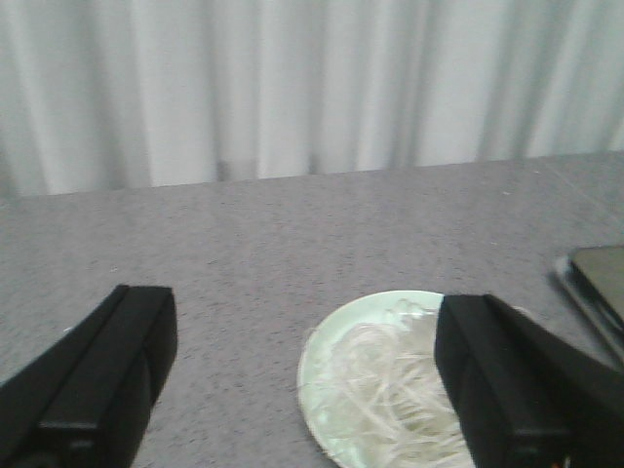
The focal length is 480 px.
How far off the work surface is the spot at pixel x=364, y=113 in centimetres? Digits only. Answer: 8.3
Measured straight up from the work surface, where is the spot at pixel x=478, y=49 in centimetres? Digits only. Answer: 15.9
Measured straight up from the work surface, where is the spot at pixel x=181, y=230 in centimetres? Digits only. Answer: 0.0
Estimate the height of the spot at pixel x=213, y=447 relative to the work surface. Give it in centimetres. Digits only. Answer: 0.0
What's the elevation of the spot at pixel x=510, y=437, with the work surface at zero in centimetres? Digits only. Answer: 24.1
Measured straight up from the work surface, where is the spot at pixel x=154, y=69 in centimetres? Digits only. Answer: 15.8
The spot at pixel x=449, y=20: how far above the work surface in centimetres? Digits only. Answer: 19.3
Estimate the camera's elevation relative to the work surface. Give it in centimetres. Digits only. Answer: 30.8
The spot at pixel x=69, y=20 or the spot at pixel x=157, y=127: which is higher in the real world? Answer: spot at pixel x=69, y=20
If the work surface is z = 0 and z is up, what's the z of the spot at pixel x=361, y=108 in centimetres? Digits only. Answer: 8.8
